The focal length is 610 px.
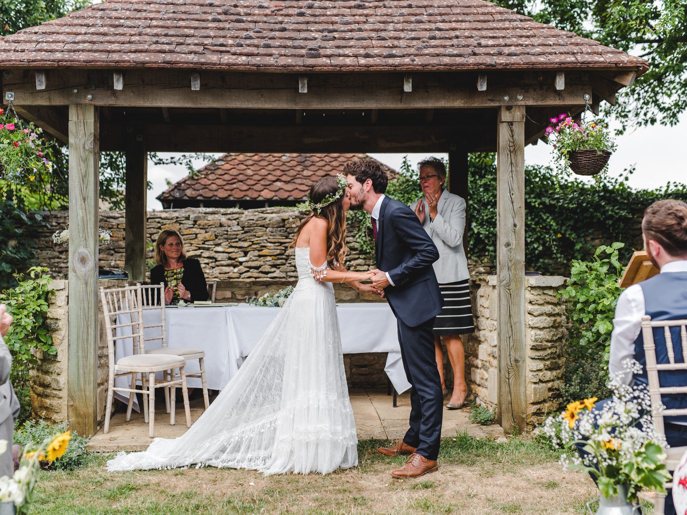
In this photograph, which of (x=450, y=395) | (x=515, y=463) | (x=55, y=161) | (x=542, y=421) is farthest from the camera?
(x=55, y=161)

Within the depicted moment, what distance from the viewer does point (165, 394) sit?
611cm

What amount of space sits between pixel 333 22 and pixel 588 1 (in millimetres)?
8292

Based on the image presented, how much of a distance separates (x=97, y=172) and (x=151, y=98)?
0.78 metres

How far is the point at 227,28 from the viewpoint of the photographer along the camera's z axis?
18.0 ft

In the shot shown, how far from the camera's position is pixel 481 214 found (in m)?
11.4

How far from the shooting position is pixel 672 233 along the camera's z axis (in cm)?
256

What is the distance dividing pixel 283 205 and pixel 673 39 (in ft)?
26.7

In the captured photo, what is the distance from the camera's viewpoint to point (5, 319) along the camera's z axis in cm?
258

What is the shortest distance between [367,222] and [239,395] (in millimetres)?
7157

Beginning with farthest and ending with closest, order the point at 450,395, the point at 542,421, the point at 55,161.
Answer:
the point at 55,161 > the point at 450,395 > the point at 542,421

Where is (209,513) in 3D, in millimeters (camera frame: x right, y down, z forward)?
(-773, 1473, 3485)

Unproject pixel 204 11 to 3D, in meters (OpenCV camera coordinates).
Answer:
(-1.34, -2.36, 5.79)

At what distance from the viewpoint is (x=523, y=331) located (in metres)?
5.25

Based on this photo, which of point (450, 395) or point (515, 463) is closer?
point (515, 463)

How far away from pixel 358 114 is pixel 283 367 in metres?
3.84

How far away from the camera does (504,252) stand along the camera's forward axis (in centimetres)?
526

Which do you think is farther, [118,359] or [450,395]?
[450,395]

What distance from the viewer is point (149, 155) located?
484 inches

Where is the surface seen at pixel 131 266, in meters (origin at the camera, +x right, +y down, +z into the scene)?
(-2.61, 0.12, 7.43)

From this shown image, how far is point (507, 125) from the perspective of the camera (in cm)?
529

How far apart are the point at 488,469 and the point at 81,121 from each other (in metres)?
4.21

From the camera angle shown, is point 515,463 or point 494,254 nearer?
point 515,463
